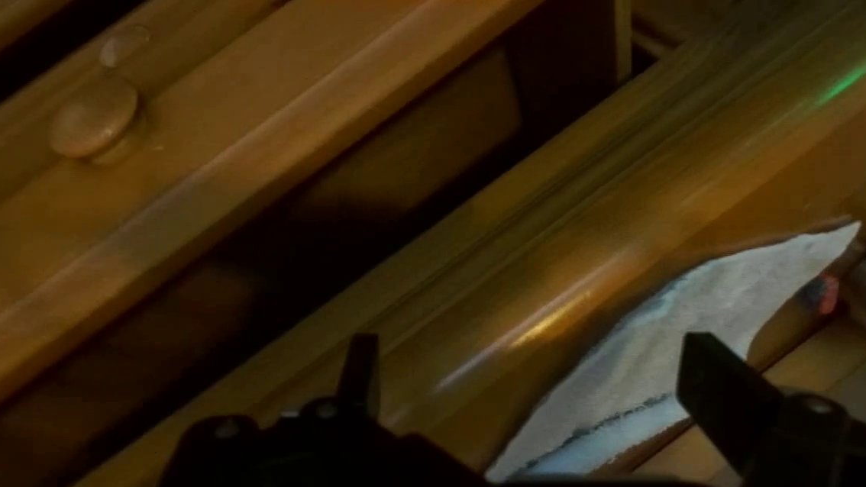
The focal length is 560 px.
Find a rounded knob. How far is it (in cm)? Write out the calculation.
Position in the image: (92, 120)
Opposite edges: (61, 154), (130, 85)
Span in pixels = sqrt((130 - 61)^2 + (154 - 85)^2) = 98 px
Actual span: about 4.2 cm
Depth = focal length * actual span / span in pixels = 560 * 4.2 / 98 = 24.0 cm
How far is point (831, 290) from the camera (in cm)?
37.7
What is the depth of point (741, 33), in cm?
28.5
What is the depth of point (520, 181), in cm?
28.7
